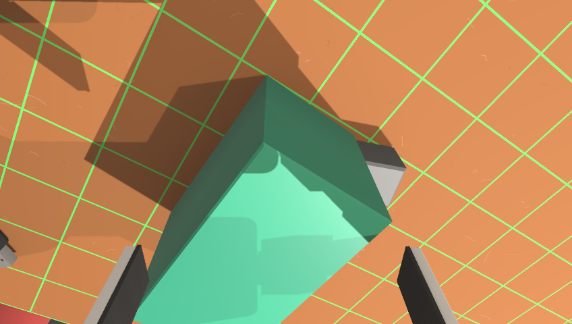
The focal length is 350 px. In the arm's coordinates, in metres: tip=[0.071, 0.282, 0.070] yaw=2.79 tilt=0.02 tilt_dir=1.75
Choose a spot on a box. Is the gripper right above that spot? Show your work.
Box: pixel (264, 218)
Where the gripper would land: (274, 248)
Error right in the picture ≈ -0.004 m
Error up in the picture ≈ 0.013 m
Picture right, in the arm's axes = (cos(yaw), sin(yaw)) = (cos(2.79), sin(2.79)) = (-0.939, 0.344)
Picture up, in the arm's axes = (-sin(yaw), cos(yaw)) = (-0.344, -0.939)
Move = error right × picture right + error up × picture up = -0.004 × (-0.939, 0.344) + 0.013 × (-0.344, -0.939) = (-0.001, -0.014) m
Target = tip + move = (0.071, 0.282) + (-0.001, -0.014) = (0.070, 0.268) m
Distance to move = √((-0.001)² + (-0.014)²) = 0.014 m
Lined up (within 0.02 m)? 0.014 < 0.02, so yes
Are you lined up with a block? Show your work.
Block: pixel (384, 168)
Where the gripper would land: (274, 248)
Error right in the picture ≈ 0.051 m
Error up in the picture ≈ 0.005 m
Picture right, in the arm's axes = (cos(yaw), sin(yaw)) = (cos(2.79), sin(2.79)) = (-0.939, 0.344)
Picture up, in the arm's axes = (-sin(yaw), cos(yaw)) = (-0.344, -0.939)
Move = error right × picture right + error up × picture up = 0.051 × (-0.939, 0.344) + 0.005 × (-0.344, -0.939) = (-0.050, 0.013) m
Target = tip + move = (0.071, 0.282) + (-0.050, 0.013) = (0.021, 0.295) m
Distance to move = √((-0.050)² + 0.013²) = 0.052 m
Lined up (within 0.02 m)? 0.052 ≥ 0.02, so no
